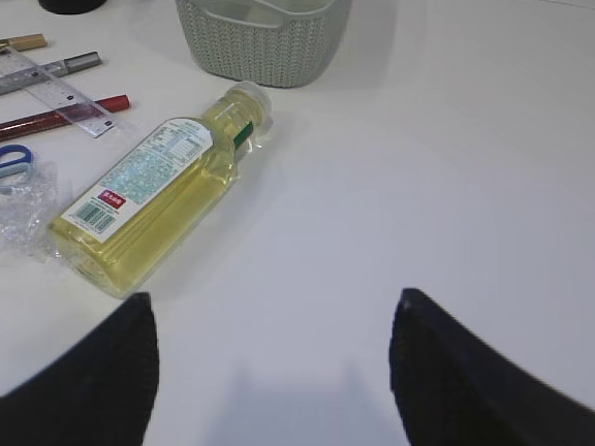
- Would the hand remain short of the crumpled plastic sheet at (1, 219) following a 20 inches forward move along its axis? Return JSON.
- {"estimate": false}
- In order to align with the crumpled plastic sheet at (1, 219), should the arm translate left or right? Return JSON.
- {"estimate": "left"}
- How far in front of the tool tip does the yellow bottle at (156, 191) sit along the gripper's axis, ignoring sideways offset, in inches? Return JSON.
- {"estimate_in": 8.7}
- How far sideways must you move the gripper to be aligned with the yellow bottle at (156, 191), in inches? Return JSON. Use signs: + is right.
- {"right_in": -3.0}
